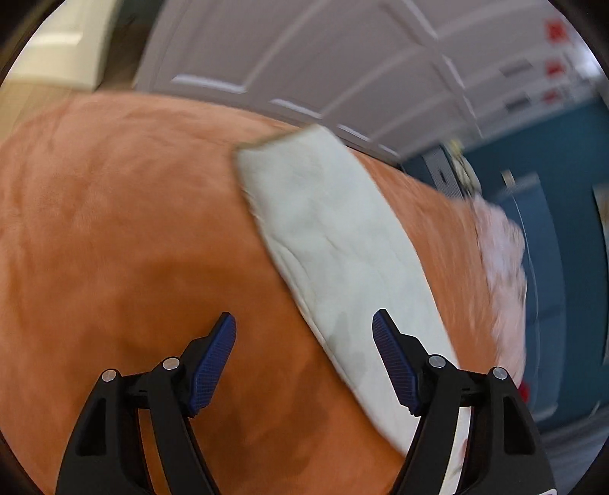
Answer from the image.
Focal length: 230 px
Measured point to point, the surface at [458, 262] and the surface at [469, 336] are 0.181 m apart.
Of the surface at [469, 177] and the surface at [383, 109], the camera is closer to the surface at [383, 109].
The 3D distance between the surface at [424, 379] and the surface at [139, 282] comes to 0.127 m.
